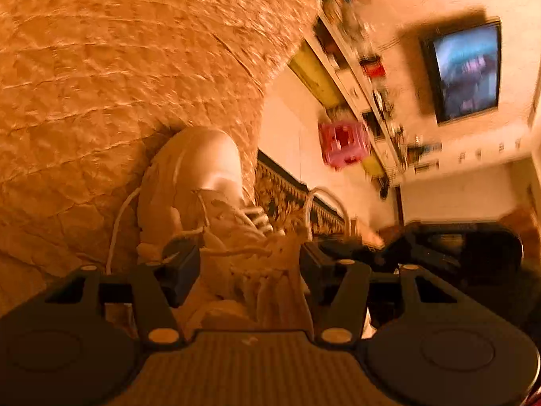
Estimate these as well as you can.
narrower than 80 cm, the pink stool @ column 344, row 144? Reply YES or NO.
YES
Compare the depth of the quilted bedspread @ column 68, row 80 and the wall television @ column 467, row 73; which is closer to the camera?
From the camera's viewpoint, the closer of the quilted bedspread @ column 68, row 80 and the wall television @ column 467, row 73 is the quilted bedspread.
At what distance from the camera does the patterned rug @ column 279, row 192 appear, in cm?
The patterned rug @ column 279, row 192 appears at a camera distance of 135.0 cm.
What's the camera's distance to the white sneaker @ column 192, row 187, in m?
The distance between the lens and the white sneaker @ column 192, row 187 is 0.291 m.
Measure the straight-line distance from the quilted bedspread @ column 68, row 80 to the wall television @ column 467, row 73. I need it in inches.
The 3D distance between the quilted bedspread @ column 68, row 80 and the wall television @ column 467, row 73 comes to 100.7 in.
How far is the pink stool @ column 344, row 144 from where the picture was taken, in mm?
The pink stool @ column 344, row 144 appears at a camera distance of 1929 mm.
